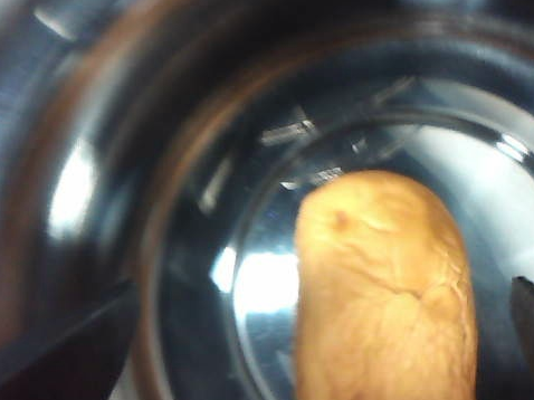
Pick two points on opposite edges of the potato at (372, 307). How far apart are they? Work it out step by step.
True span: about 4.4 cm
Endpoints: (298, 307), (473, 307)
Span in pixels = 473 - 298 = 175 px
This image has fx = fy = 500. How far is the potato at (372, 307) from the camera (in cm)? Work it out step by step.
Depth = focal length * true span / span in pixels = 500 * 4.4 / 175 = 12.6 cm
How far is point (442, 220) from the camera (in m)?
0.14
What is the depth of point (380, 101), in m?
0.19
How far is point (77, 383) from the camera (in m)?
0.09
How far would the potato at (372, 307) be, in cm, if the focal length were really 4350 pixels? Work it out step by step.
Depth = focal length * true span / span in pixels = 4350 * 4.4 / 175 = 109.4 cm
